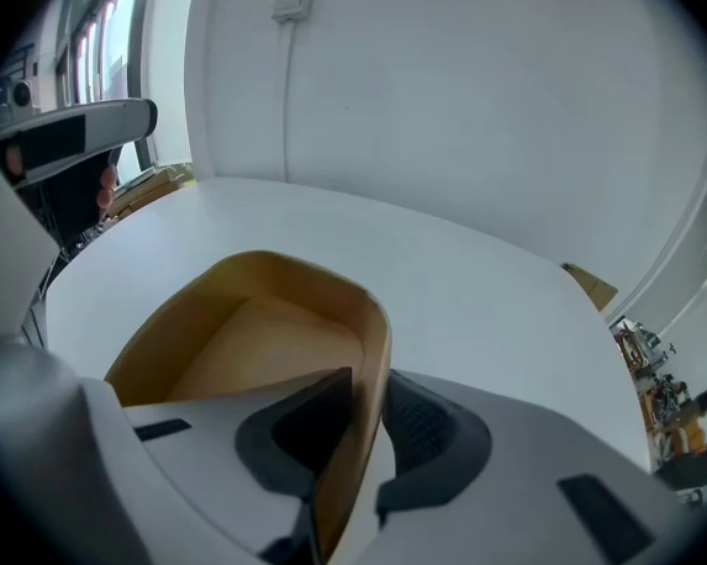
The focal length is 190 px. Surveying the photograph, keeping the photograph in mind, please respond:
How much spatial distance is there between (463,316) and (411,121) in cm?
46.5

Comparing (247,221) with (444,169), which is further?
(444,169)

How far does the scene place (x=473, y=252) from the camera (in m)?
0.343

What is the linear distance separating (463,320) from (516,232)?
0.468 metres

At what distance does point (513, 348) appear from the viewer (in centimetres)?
19.9

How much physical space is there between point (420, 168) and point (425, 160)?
23 mm

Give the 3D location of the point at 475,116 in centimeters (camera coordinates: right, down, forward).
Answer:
(29.4, -40.7, 30.4)

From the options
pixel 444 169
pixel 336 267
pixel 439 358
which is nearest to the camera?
pixel 439 358

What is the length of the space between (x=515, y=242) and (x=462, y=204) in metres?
0.233

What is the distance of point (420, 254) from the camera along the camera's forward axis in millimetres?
316

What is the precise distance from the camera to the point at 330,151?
1.466ft

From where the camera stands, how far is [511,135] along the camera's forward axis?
11.74 inches

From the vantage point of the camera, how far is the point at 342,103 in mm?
358

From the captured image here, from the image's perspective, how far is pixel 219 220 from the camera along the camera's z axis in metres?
0.333

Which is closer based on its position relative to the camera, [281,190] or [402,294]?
[402,294]

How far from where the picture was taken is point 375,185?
484mm

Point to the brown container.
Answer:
(253, 331)

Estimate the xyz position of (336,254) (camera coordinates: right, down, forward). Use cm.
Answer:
(-2.8, -4.4, 29.1)
